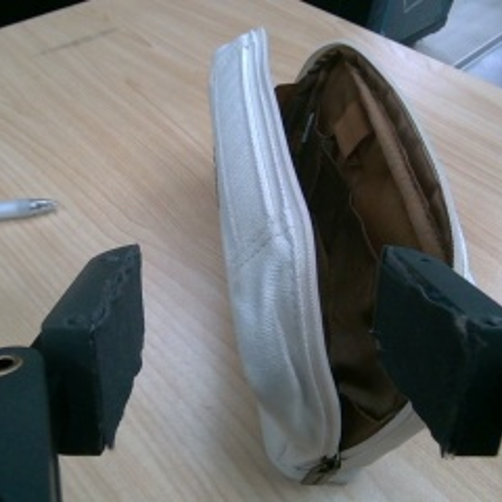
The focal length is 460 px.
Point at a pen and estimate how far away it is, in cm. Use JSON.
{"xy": [7, 210], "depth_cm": 28.4}
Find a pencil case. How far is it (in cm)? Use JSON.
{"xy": [333, 189], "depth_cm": 23.5}
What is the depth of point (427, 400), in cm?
7.9
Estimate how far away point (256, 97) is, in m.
0.18
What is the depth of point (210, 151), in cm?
33.6
